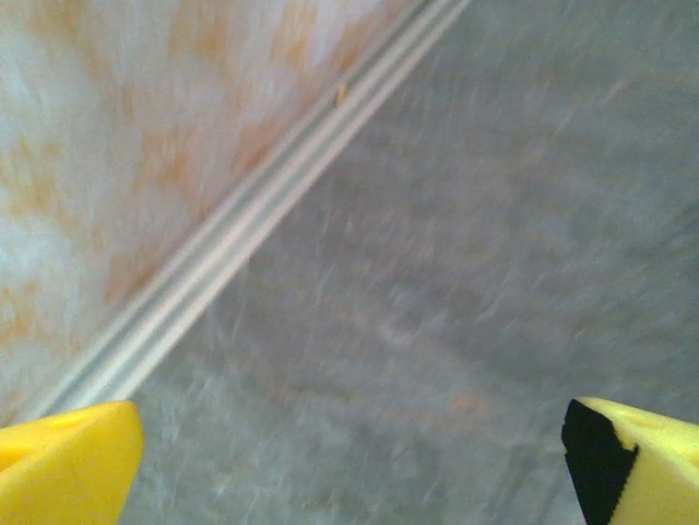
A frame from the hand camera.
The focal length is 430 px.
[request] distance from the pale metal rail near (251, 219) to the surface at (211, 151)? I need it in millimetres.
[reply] 63mm
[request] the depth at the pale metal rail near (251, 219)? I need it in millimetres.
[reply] 322mm
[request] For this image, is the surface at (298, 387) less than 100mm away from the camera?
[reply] nope
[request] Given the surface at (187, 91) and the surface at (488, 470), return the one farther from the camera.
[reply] the surface at (187, 91)
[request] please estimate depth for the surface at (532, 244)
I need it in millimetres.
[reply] 290mm
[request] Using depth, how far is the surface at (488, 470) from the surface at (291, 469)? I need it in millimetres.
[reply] 112mm
